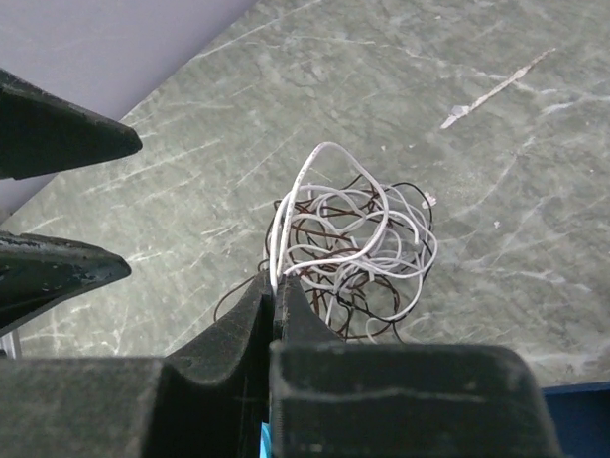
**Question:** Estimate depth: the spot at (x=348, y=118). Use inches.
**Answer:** Roughly 15.6 inches.

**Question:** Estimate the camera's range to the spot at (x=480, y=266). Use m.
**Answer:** That's 0.312 metres.

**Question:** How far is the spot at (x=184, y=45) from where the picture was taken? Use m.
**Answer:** I'd estimate 0.509 metres.

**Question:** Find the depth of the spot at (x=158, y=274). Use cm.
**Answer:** I'd estimate 42.2 centimetres.

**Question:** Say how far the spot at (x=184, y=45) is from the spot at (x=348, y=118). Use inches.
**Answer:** Approximately 9.7 inches.

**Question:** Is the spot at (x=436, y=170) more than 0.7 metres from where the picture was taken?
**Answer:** Nope

